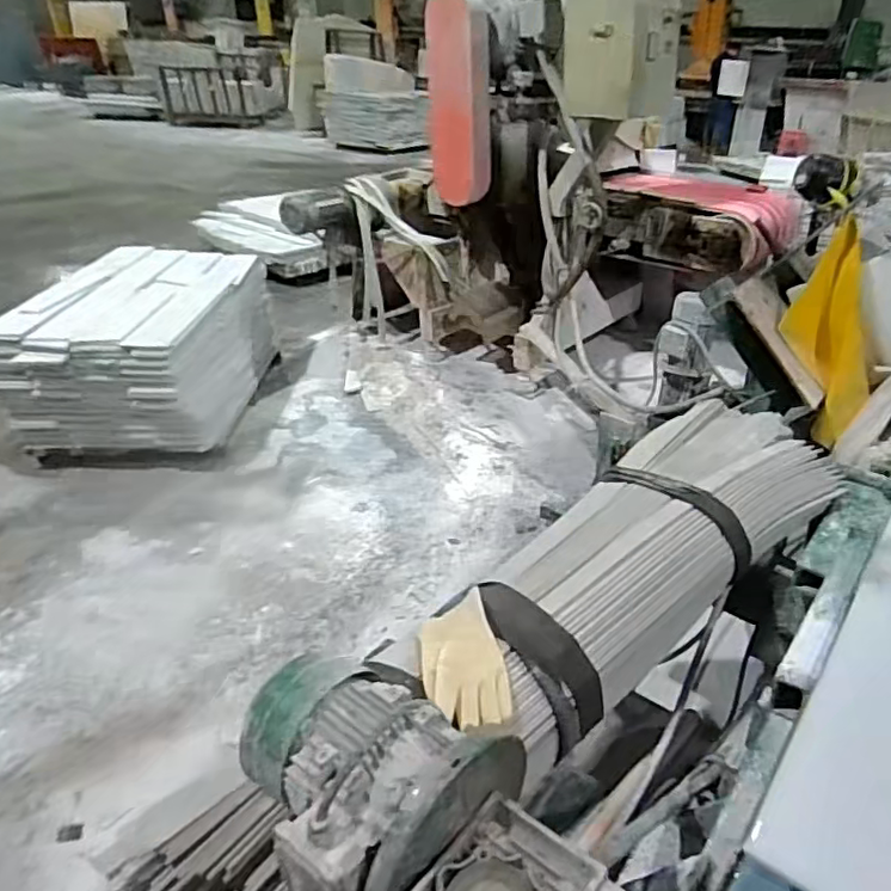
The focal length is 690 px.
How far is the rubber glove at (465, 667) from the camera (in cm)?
92.0
